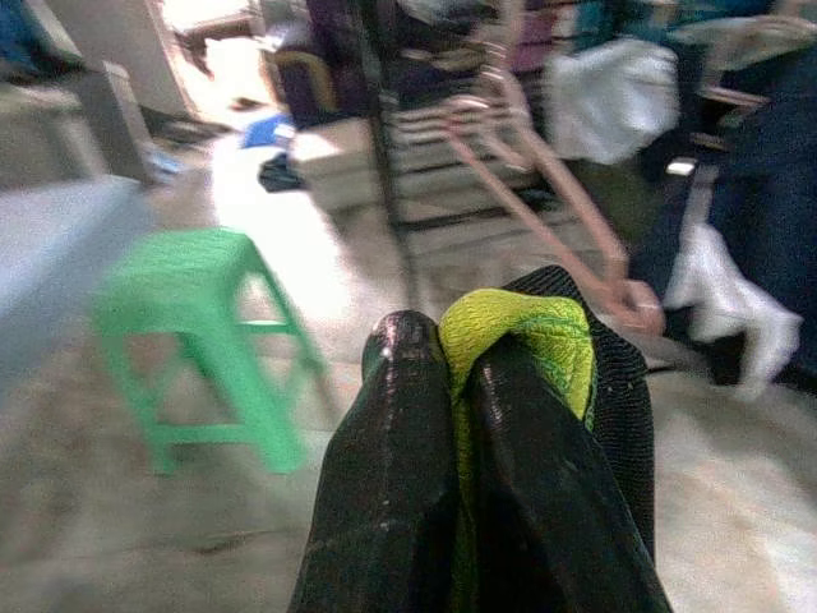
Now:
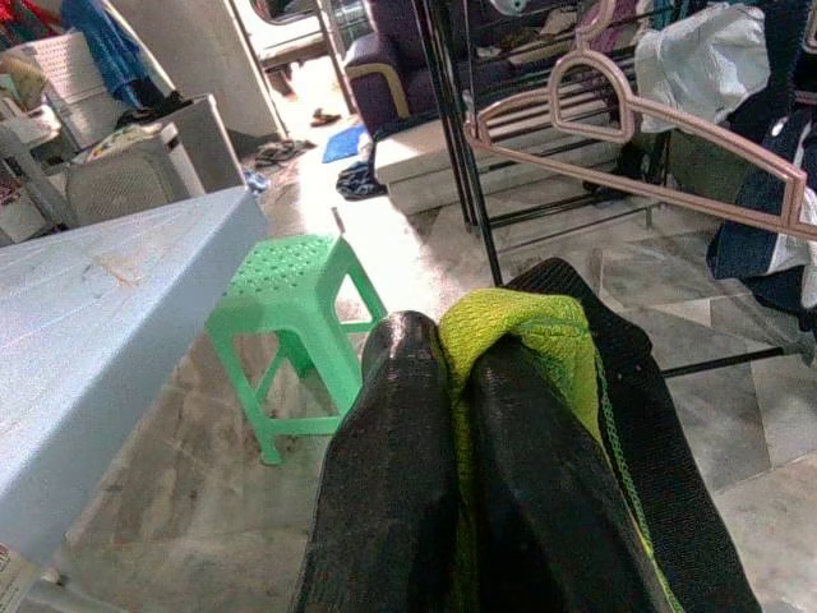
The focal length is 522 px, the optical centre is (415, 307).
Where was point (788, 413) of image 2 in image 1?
[677, 427]
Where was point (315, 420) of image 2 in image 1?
[212, 428]
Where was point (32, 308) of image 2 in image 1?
out of view
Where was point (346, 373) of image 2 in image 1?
[251, 376]
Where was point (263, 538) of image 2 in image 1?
[150, 557]
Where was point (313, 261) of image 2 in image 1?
[219, 256]
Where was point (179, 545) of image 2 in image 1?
[44, 568]
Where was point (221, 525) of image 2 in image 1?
[99, 542]
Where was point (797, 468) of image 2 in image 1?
[682, 479]
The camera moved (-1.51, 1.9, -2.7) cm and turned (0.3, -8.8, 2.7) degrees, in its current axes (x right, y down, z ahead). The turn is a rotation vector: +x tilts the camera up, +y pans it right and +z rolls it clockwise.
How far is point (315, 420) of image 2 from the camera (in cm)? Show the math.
Match in image 1: (212, 428)
Lens distortion: small
Without the rotation = (212, 428) rotated by (-0.3, 8.8, -2.7) degrees = (305, 433)
Shift in y = 433 - 420 = 13 px
Pixels from centre = 433 - 307 = 126 px
Depth = (focal length * move down - pixels from centre * move ahead) / shift = (522 * 1.9 - 126 * (-2.7)) / 13 = (991.8 - (-340.2)) / 13 = 1332 / 13 = 102.5 cm
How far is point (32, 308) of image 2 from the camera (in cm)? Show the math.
Match in image 1: out of view, so can't triangulate
Depth by eye ≈ 38.7 cm
